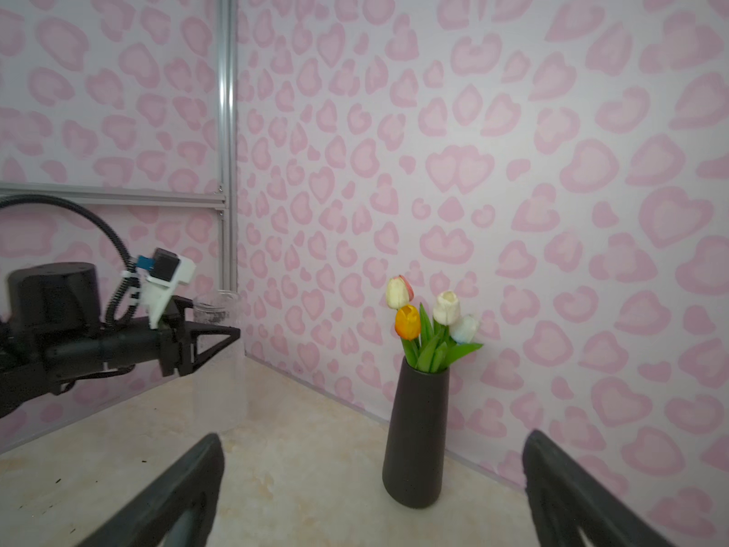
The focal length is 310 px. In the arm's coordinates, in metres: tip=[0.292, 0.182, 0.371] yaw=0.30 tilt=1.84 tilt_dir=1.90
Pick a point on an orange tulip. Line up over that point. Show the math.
Orange tulip: at (406, 316)
Spot straight below the gripper: below the picture
Error right in the picture ≈ 0.050 m
Error up in the picture ≈ 0.277 m
Picture right, in the arm's axes = (cos(yaw), sin(yaw)) = (cos(0.30), sin(0.30)) = (0.955, 0.296)
Picture up, in the arm's axes = (-sin(yaw), cos(yaw)) = (-0.296, 0.955)
Move = error right × picture right + error up × picture up = 0.050 × (0.955, 0.296) + 0.277 × (-0.296, 0.955) = (-0.034, 0.279) m
New position = tip + move = (0.292, 0.182) + (-0.034, 0.279) = (0.258, 0.461) m
Length of the move = √((-0.034)² + 0.279²) = 0.281 m
Lined up before the move (within 0.02 m)? 0.281 ≥ 0.02, so no
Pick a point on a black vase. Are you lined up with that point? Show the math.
Black vase: at (418, 420)
Spot straight below the gripper: below the picture
Error right in the picture ≈ 0.091 m
Error up in the picture ≈ 0.317 m
Picture right, in the arm's axes = (cos(yaw), sin(yaw)) = (cos(0.30), sin(0.30)) = (0.955, 0.296)
Picture up, in the arm's axes = (-sin(yaw), cos(yaw)) = (-0.296, 0.955)
Move = error right × picture right + error up × picture up = 0.091 × (0.955, 0.296) + 0.317 × (-0.296, 0.955) = (-0.007, 0.330) m
New position = tip + move = (0.292, 0.182) + (-0.007, 0.330) = (0.285, 0.512) m
Length of the move = √((-0.007)² + 0.330²) = 0.330 m
Lined up (within 0.02 m)? 0.330 ≥ 0.02, so no
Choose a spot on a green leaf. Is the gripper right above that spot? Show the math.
Green leaf: at (461, 350)
Spot straight below the gripper: below the picture
Error right in the picture ≈ 0.139 m
Error up in the picture ≈ 0.320 m
Picture right, in the arm's axes = (cos(yaw), sin(yaw)) = (cos(0.30), sin(0.30)) = (0.955, 0.296)
Picture up, in the arm's axes = (-sin(yaw), cos(yaw)) = (-0.296, 0.955)
Move = error right × picture right + error up × picture up = 0.139 × (0.955, 0.296) + 0.320 × (-0.296, 0.955) = (0.038, 0.347) m
New position = tip + move = (0.292, 0.182) + (0.038, 0.347) = (0.330, 0.529) m
Length of the move = √(0.038² + 0.347²) = 0.349 m
Lined up (within 0.02 m)? 0.349 ≥ 0.02, so no
